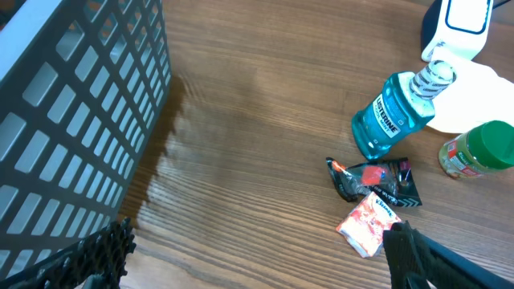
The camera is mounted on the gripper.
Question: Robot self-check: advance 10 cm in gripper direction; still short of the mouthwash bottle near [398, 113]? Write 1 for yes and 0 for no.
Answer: 1

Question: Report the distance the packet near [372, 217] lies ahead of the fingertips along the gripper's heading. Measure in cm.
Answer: About 19.8 cm along the axis.

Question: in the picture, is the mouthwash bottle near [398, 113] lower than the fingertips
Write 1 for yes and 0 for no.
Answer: 0.

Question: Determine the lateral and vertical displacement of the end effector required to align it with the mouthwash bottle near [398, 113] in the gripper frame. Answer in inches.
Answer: The alignment correction needed for the mouthwash bottle near [398, 113] in the gripper frame is 6.8 in to the right and 1.3 in down.

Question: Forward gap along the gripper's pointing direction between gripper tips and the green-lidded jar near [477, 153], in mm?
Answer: 243 mm in the pointing direction.

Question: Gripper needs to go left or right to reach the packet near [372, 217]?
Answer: Right, I think.

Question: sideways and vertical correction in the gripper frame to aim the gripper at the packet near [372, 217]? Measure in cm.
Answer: In the end effector's frame, pointing the fingers straight at the packet near [372, 217] calls for a shift of 15.3 cm to the right and 16.7 cm down.

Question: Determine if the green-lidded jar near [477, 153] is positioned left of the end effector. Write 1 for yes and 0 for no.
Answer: 0

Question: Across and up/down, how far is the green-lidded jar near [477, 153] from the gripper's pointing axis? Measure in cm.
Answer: In the gripper frame, pointing the fingers straight at the green-lidded jar near [477, 153] calls for a shift of 30.2 cm to the right and 9.3 cm down.

